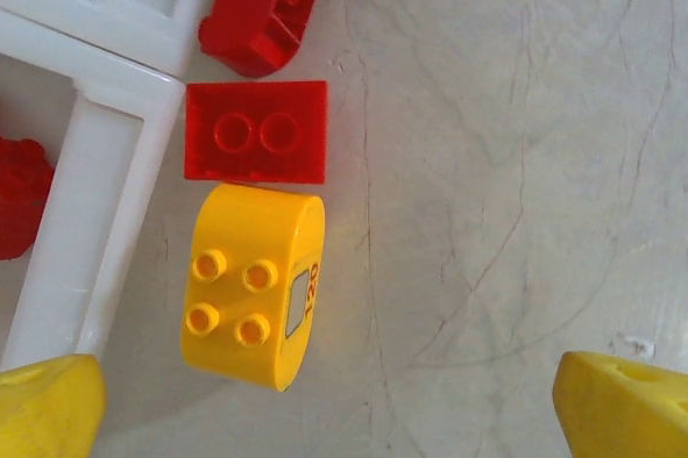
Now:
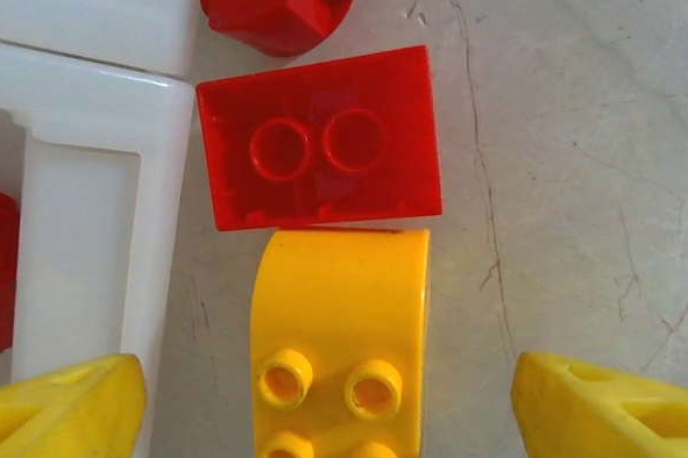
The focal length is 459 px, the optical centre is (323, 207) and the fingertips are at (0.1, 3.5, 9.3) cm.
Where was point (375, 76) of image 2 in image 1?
[295, 95]
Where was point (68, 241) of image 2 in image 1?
[87, 166]
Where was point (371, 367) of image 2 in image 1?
[260, 261]
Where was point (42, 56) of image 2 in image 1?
[99, 51]
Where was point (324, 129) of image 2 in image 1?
[261, 123]
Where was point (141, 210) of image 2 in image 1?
[137, 155]
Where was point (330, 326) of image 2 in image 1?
[241, 236]
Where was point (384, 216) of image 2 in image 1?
[289, 181]
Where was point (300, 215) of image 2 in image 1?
[239, 175]
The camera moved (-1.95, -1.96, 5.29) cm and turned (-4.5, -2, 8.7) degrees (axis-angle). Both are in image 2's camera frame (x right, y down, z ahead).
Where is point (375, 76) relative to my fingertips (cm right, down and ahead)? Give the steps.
Match in image 1: (295, 95)
Lens distortion: small
With the camera's turn undone = (295, 95) rotated by (4.5, 2, -8.7) degrees = (291, 61)
Shift in x = 291 − 375 = -84 px
Pixels from centre = 291 − 323 = -32 px
Depth = (focal length × move right − pixels from centre × move ahead) ÷ shift = (459 × (-1.95) − (-32) × 5.29) ÷ (-84) = (-895.05 − (-169.28)) ÷ (-84) = -725.77 ÷ (-84) = 8.6 cm
Right of the camera = (x − centre x) × depth ÷ focal length = (375 − 323) × 8.6 ÷ 459 = 1.0 cm
Down from the camera = (y − centre y) × depth ÷ focal length = (76 − 207) × 8.6 ÷ 459 = -2.5 cm
From the fingertips = (right, down, depth) − fingertips = (1.0, -2.5, 8.6) − (0.1, 3.5, 9.3) = (0.9, -6.0, -0.7) cm
Between the fingers? no
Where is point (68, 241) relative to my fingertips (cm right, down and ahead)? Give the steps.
Match in image 1: (87, 166)
Lens distortion: small
With the camera's turn undone = (87, 166) rotated by (4.5, 2, -8.7) degrees = (99, 165)
Shift in y = 165 − 241 = -76 px
Pixels from centre = 165 − 207 = -42 px
Depth = (focal length × move down − pixels from centre × move ahead) ÷ shift = (459 × (-1.96) − (-42) × 5.29) ÷ (-76) = (-899.64 − (-222.18)) ÷ (-76) = -677.46 ÷ (-76) = 8.9 cm
Right of the camera = (x − centre x) × depth ÷ focal length = (68 − 323) × 8.9 ÷ 459 = -4.9 cm
Down from the camera = (y − centre y) × depth ÷ focal length = (241 − 207) × 8.9 ÷ 459 = 0.7 cm
From the fingertips = (right, down, depth) − fingertips = (-4.9, 0.7, 8.9) − (0.1, 3.5, 9.3) = (-5.0, -2.8, -0.4) cm
Between the fingers? no
